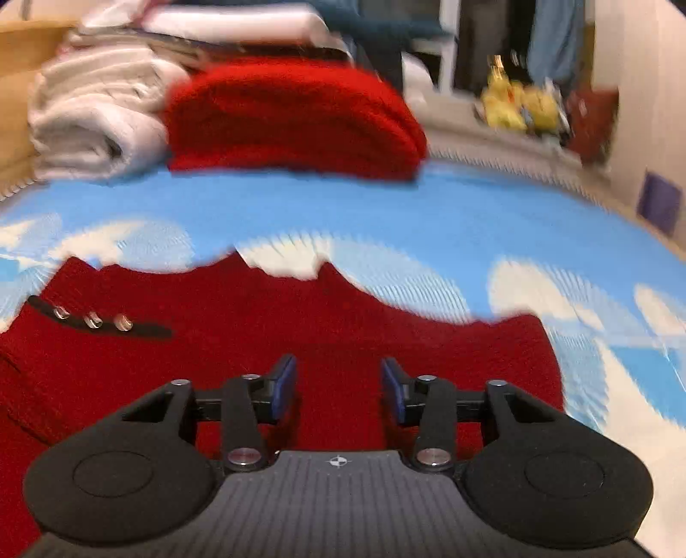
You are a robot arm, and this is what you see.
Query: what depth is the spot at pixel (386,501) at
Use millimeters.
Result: 45 millimeters, roughly.
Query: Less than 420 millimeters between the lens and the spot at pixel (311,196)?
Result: no
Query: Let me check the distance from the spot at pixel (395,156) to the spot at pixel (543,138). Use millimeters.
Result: My estimate is 992 millimeters.
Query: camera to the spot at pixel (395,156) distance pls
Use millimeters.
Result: It's 653 millimeters away.
